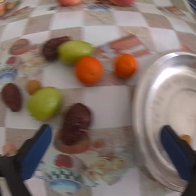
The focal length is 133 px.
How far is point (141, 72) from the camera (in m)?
0.213
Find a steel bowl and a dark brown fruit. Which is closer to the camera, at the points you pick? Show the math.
Steel bowl: pixel (171, 68), depth ≈ 20.9 cm
Dark brown fruit: pixel (77, 123), depth ≈ 14.9 cm
Depths: 14.9 < 20.9
Closer to the camera: dark brown fruit
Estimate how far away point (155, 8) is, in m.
0.301
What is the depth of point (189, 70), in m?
0.216
